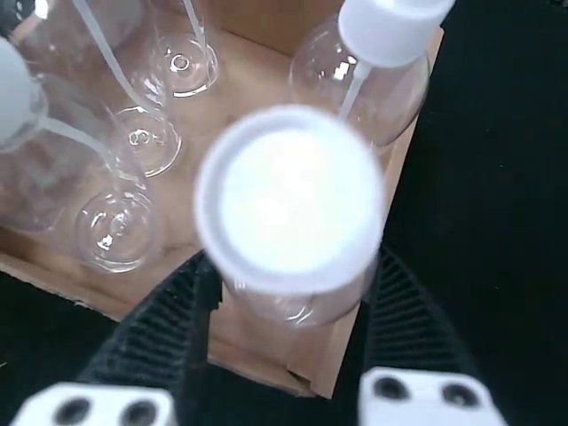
camera-nearest of pixel [485, 228] and pixel [412, 79] = pixel [412, 79]
depth to pixel [522, 156] = 21cm
depth of pixel [465, 302] = 19cm
distance from camera to pixel [564, 348] = 18cm
pixel [482, 317] depth (from camera) = 18cm
depth at pixel [325, 359] = 12cm
range pixel [564, 348] to pixel [325, 359] = 13cm
